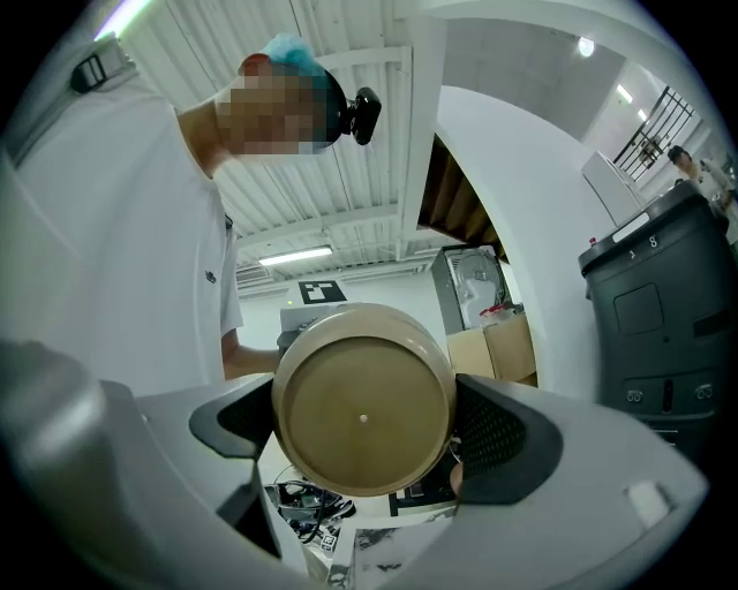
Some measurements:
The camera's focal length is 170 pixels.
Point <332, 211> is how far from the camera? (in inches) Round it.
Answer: 87 in
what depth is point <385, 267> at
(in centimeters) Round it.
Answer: 335 cm
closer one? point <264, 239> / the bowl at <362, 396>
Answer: the bowl at <362, 396>
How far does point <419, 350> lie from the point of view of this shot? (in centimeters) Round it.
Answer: 8 cm
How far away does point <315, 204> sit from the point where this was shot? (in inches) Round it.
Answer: 79 in
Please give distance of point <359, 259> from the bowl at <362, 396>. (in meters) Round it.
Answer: 3.47 m
